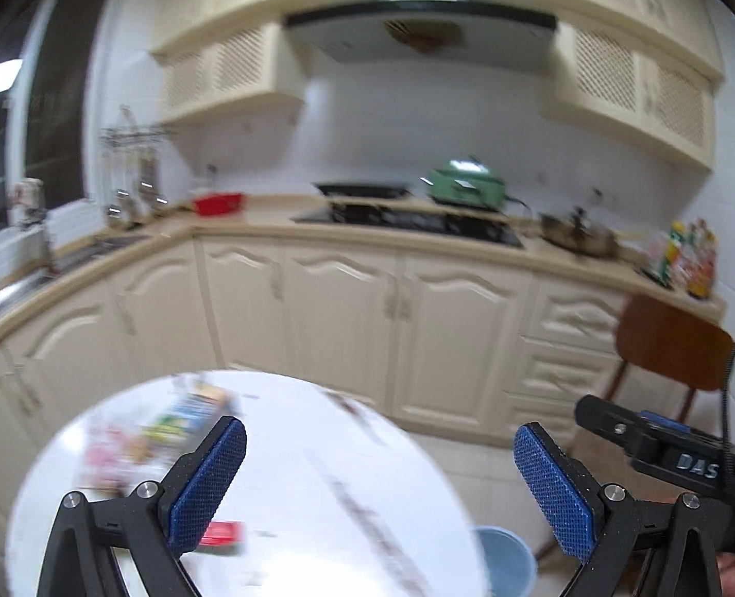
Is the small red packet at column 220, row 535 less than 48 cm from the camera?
yes
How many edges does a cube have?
A cube has twelve edges.
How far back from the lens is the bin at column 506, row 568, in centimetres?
60.0 cm
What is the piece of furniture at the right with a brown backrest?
It is a chair.
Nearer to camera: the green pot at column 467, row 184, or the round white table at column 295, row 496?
the round white table
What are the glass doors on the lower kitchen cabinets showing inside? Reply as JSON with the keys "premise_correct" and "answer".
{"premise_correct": false, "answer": "The lower cabinet doors are not glass; they are solid cream panels, so nothing inside can be seen."}
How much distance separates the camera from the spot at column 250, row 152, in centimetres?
160.2 cm
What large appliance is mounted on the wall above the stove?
a range hood
